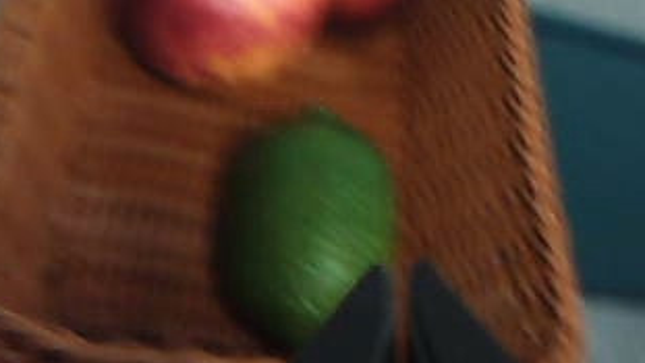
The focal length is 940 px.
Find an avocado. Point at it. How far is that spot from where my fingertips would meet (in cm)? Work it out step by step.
Where the fingertips would meet: at (408, 291), depth ≈ 12.3 cm
Avocado: at (307, 220), depth ≈ 28.7 cm
Forward = object depth - fingertip depth = 28.7 - 12.3 = 16.4 cm
Right of the fingertips ≈ -2.9 cm
Down from the fingertips ≈ 1.8 cm
Straight-line distance = √(forward² + right² + down²) = √(16.4² + (-2.9)² + 1.8²) = 16.8 cm
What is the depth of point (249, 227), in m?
0.293
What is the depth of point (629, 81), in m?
0.502
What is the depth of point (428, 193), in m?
0.372
